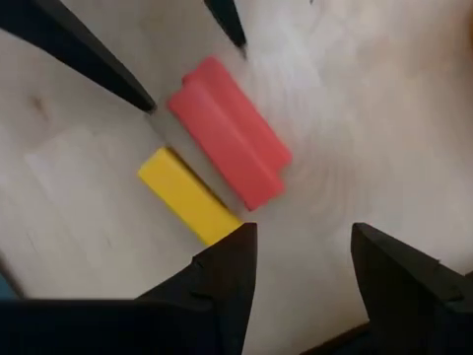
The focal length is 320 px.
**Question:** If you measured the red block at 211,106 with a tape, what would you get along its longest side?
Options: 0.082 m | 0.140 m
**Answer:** 0.082 m

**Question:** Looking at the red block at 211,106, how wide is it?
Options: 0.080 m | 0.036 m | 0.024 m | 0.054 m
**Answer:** 0.036 m

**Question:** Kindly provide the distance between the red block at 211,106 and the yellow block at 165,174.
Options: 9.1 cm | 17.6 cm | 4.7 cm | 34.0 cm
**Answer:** 4.7 cm

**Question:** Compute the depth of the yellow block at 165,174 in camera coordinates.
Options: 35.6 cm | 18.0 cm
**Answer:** 18.0 cm

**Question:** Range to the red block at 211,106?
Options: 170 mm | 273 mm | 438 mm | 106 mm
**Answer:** 170 mm

